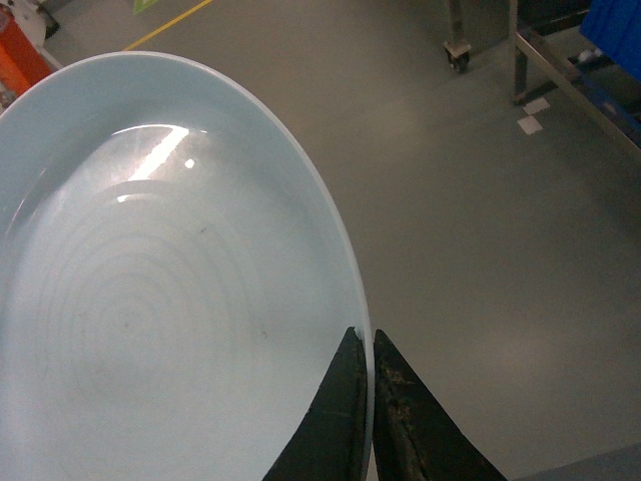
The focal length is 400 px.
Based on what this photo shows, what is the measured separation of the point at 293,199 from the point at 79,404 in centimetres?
10.8

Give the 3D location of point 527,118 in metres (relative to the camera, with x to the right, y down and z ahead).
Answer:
(0.626, -0.408, 1.245)

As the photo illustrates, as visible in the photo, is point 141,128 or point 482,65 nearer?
point 141,128

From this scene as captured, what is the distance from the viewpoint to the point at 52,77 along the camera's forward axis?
0.136m

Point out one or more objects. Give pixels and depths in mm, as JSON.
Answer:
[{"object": "blue tray", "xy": [618, 34], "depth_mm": 899}]

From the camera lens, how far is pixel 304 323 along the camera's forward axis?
11.3 centimetres

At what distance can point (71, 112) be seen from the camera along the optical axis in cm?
14.4

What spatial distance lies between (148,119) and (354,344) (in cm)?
10.7

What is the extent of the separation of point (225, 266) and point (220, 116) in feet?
0.148

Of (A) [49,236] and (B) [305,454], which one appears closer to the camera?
(B) [305,454]

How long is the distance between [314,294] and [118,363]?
77mm

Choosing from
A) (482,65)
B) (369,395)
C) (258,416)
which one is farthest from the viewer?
(482,65)

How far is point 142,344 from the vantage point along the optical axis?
13.4cm

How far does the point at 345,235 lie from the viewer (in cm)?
9.0

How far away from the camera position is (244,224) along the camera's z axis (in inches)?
4.84

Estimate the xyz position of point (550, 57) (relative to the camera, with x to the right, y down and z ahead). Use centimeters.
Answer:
(56.3, -48.3, 100.2)

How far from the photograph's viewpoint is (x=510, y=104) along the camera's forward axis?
1.289m

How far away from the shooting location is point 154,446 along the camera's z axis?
0.127 meters
